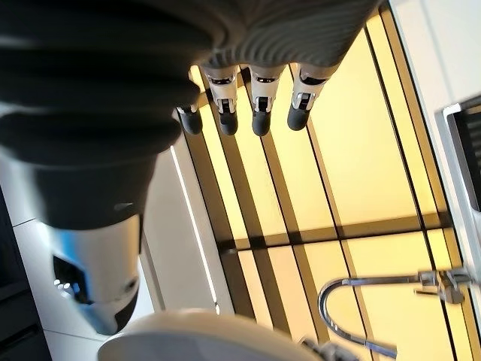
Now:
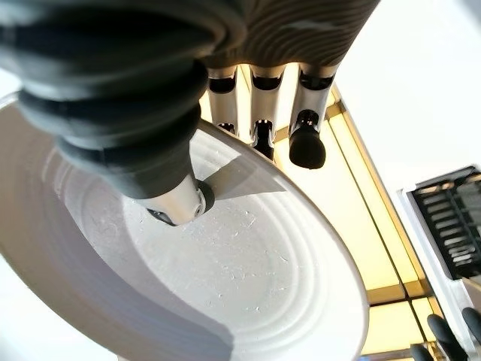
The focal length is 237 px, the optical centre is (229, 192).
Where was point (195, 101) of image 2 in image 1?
on the gripper
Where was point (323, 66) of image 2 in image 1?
on the gripper
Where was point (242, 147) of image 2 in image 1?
moved
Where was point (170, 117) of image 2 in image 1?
on the gripper
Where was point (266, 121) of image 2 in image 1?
moved
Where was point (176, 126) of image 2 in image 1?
on the gripper
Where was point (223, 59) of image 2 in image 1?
on the gripper
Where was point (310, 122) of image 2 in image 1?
moved
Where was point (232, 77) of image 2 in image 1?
on the gripper
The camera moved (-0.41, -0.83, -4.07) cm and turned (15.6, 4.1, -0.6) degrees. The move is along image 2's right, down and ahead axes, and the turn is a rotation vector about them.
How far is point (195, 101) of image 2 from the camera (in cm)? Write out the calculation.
Same point in image 1: it moves with the camera, so can't triangulate
Depth by eye ≈ 6.8 cm
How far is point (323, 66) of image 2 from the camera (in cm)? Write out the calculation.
Same point in image 1: it moves with the camera, so can't triangulate
Depth by eye ≈ 10.0 cm
